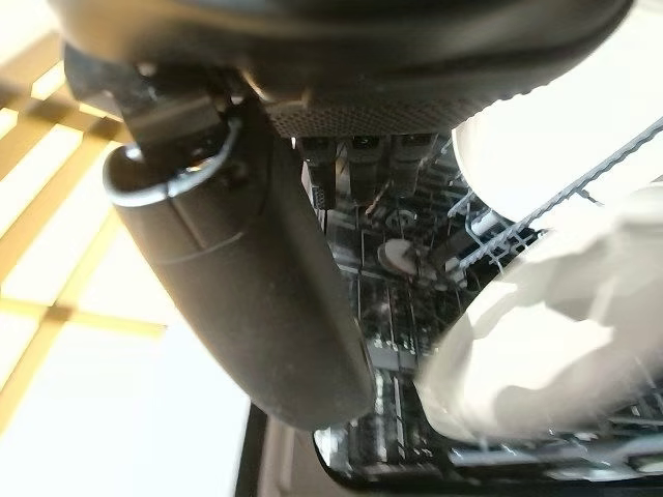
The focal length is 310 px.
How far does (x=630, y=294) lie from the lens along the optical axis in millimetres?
118

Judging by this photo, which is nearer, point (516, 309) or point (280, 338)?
point (280, 338)

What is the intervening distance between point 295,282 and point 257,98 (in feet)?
0.112

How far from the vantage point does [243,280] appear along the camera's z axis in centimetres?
6.0

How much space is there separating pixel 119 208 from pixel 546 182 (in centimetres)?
38.5

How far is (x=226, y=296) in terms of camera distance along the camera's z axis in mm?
62

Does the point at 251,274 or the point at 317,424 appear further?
the point at 317,424

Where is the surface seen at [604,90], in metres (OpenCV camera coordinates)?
(0.234, -0.143, 0.265)

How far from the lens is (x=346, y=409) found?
90 millimetres

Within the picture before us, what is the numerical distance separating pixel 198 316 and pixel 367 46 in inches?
2.27

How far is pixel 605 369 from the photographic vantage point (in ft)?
0.407

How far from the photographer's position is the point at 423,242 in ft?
1.525

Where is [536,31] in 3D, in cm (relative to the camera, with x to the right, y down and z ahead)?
(3.0, -3.3, 4.5)

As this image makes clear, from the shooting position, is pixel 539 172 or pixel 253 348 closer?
pixel 253 348

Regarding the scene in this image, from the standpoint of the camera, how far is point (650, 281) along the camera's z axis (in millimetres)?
114

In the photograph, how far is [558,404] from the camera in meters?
0.133

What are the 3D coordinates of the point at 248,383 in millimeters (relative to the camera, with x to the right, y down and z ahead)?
(-21, 32, 80)

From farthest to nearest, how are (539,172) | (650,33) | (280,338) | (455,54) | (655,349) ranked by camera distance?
(539,172) → (650,33) → (655,349) → (280,338) → (455,54)

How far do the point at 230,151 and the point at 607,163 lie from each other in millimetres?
340

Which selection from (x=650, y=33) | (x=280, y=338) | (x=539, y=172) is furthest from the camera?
(x=539, y=172)

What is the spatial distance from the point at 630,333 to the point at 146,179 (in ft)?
0.542

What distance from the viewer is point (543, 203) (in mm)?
326
